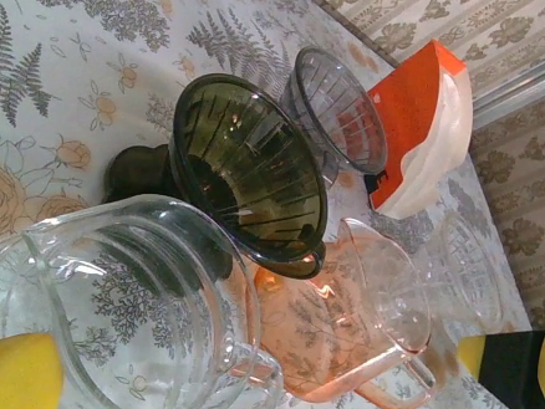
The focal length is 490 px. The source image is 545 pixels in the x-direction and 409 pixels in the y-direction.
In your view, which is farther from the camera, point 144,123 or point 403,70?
point 403,70

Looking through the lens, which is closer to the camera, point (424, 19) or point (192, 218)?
point (192, 218)

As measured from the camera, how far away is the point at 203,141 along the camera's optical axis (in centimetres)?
28.2

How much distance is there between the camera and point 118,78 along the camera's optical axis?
315mm

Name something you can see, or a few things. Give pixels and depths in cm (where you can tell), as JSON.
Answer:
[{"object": "orange-and-white pack", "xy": [423, 131], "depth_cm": 45.3}, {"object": "clear glass cup", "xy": [126, 311]}]

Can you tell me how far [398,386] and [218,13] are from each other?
0.36 metres

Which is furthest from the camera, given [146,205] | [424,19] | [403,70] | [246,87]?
[424,19]

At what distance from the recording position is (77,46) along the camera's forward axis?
300 mm

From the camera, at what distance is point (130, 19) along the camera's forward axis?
34.4cm

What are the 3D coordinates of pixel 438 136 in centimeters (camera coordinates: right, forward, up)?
(15.9, 45.4, 6.5)

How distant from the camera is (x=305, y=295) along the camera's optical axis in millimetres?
368

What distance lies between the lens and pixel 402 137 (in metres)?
0.47

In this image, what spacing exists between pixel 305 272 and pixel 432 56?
287 mm

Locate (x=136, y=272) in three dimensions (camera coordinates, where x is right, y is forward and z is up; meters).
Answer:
(-0.072, 0.261, -0.036)

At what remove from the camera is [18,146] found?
248 millimetres

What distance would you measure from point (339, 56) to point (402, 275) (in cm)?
36.3

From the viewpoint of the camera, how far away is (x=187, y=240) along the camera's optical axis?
0.668 ft

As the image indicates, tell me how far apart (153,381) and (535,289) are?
0.74 meters
